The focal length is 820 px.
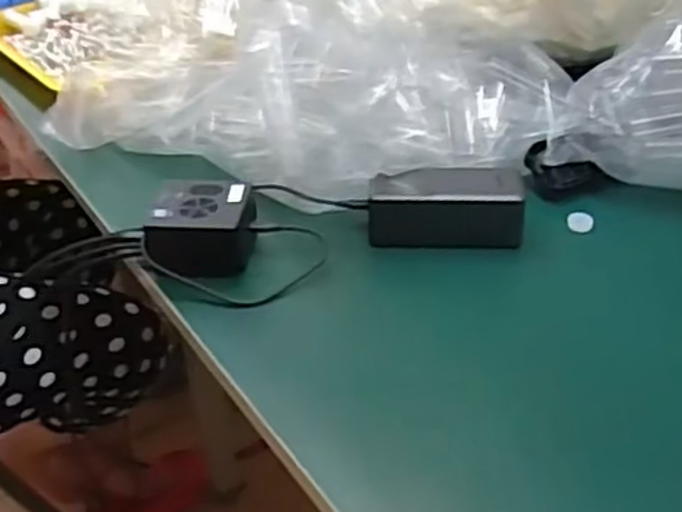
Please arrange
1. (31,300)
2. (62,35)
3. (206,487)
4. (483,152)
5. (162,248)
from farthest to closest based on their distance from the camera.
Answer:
(206,487), (62,35), (31,300), (483,152), (162,248)

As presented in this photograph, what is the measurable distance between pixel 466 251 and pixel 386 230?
74 mm

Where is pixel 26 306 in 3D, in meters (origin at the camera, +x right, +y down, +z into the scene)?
(-0.372, 0.060, 0.975)

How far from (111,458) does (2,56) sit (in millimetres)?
604

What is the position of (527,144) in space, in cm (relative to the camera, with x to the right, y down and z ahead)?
(17.3, -10.3, 75.2)

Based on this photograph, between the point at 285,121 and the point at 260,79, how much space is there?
0.044 meters

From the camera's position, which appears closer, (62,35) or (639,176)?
(639,176)

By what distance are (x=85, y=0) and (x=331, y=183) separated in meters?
0.575

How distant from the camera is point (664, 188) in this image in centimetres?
74.5

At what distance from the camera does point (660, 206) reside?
2.367ft

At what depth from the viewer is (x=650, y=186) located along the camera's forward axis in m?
0.745

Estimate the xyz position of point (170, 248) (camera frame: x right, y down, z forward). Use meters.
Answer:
(-0.137, -0.006, 0.663)

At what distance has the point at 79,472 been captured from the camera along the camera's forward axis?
1236mm

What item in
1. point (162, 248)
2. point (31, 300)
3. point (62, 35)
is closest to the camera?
point (162, 248)

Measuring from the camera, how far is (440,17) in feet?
2.853

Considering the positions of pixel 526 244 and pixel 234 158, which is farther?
pixel 234 158

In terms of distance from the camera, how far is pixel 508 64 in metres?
0.792

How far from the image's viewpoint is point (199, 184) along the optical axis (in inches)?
27.33

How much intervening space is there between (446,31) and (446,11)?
2.4 cm

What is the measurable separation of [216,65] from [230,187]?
0.571ft

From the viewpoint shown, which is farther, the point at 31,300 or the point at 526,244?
the point at 31,300

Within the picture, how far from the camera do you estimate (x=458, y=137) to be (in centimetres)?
73.3

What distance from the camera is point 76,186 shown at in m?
0.821
